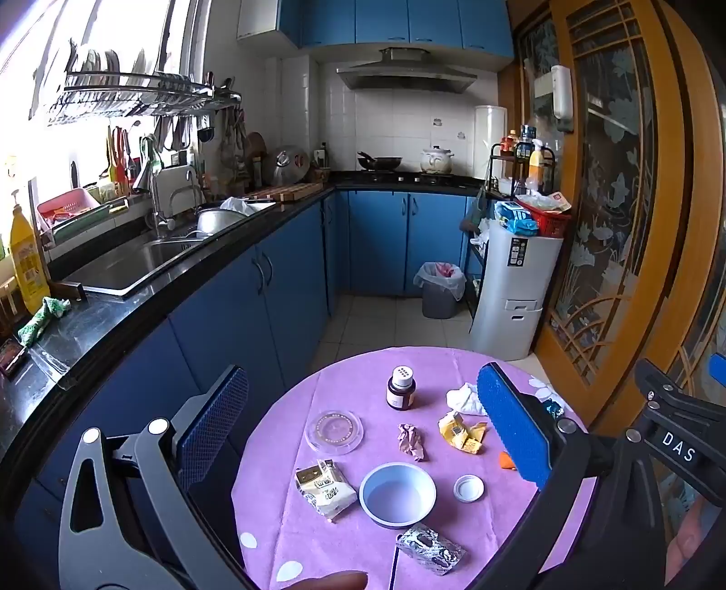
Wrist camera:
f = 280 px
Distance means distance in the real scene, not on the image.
Prompt: Any idea how far the spot at pixel (x=571, y=187) is from the spot at pixel (x=308, y=213)? Round it.
Response: ~123 centimetres.

Prompt: Let me know the depth of the spot at pixel (x=570, y=333). Round it.
Response: ~102 centimetres.

Prompt: For this image, is the spot at pixel (x=257, y=277) less than 110 centimetres away from the camera?
Response: Yep.

Prompt: Relative to the camera, is the white bowl at (x=397, y=495) nearer than the spot at pixel (x=487, y=227)?
Response: Yep.

